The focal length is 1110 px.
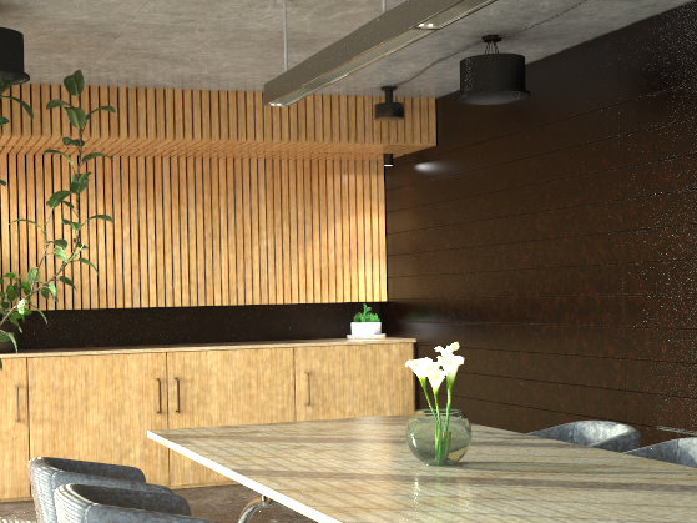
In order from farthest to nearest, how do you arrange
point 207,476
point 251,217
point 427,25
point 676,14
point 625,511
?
1. point 251,217
2. point 207,476
3. point 676,14
4. point 427,25
5. point 625,511

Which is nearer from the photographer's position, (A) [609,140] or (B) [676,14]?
(B) [676,14]

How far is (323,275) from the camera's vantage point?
11066 millimetres

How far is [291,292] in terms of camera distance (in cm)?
1096

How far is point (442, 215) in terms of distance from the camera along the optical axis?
10.3m

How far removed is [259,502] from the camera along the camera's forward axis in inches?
235

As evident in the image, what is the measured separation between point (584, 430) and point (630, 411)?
1309 mm

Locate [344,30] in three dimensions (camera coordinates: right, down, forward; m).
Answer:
(-0.03, -1.56, 7.60)

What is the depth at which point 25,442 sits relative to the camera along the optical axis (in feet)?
30.4

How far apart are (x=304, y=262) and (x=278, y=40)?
3.55 metres

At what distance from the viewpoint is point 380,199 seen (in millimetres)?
11345

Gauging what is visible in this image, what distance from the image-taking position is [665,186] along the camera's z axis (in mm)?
7446

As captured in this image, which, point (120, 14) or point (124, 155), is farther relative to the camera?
point (124, 155)

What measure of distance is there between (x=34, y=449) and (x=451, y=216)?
4.23 m

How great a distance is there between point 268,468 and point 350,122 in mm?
5527

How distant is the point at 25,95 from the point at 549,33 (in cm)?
413

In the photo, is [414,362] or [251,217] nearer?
[414,362]

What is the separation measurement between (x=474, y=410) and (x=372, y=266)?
2.19 metres

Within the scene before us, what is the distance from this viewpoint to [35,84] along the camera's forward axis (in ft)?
29.2

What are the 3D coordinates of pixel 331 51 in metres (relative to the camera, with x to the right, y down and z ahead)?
(-0.10, -1.10, 5.88)

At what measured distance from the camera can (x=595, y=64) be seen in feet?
26.7

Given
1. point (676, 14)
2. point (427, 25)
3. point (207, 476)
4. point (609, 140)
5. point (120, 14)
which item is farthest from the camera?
point (207, 476)

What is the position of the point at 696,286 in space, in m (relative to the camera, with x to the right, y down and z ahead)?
(2.18, 0.16, 7.18)
